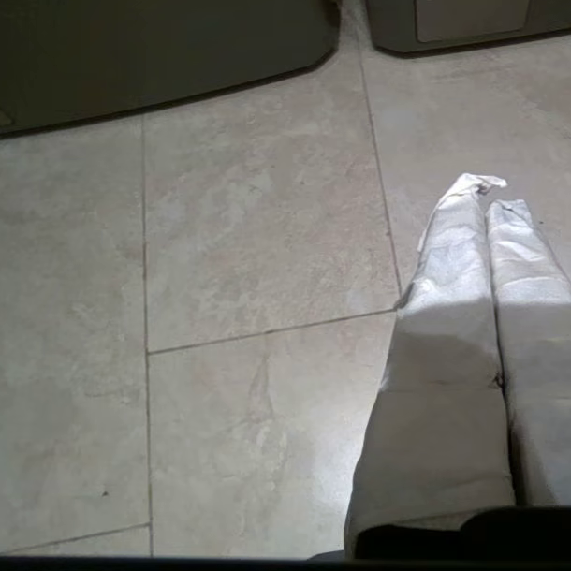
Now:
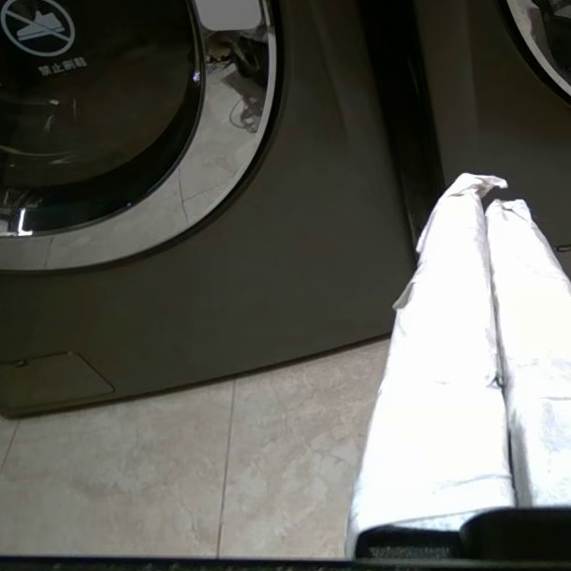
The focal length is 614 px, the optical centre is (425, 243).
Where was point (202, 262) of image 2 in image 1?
out of view
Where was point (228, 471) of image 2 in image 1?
[146, 198]
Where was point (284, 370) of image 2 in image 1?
[192, 104]
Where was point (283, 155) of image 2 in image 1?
out of view
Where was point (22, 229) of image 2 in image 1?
out of view
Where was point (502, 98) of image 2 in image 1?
out of view
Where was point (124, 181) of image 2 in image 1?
out of view
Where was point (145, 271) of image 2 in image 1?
out of view
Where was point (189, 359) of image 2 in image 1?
[91, 90]
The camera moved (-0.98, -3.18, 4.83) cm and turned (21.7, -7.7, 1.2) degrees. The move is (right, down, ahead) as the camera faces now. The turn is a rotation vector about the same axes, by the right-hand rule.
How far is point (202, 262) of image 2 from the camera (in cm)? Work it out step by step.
Match in image 1: out of view, so can't triangulate
Estimated depth ≈ 75.5 cm
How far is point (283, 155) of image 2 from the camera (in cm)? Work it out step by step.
Match in image 1: out of view, so can't triangulate
Estimated depth ≈ 67.0 cm
